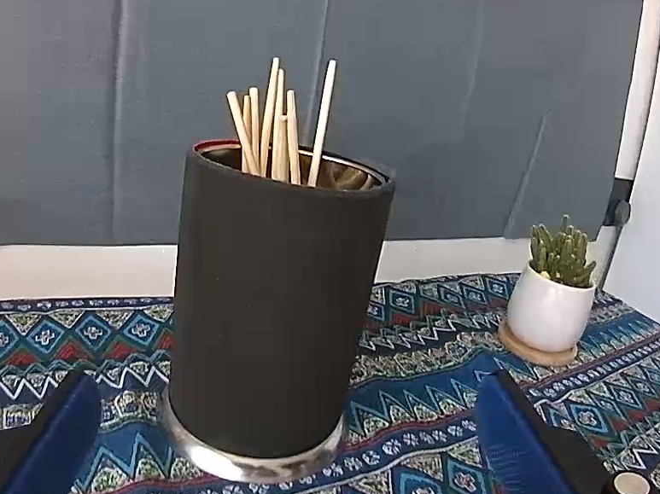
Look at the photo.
width of the black cylindrical holder (m) ... 0.098
farther item, the potted plant vs the black cylindrical holder ... potted plant
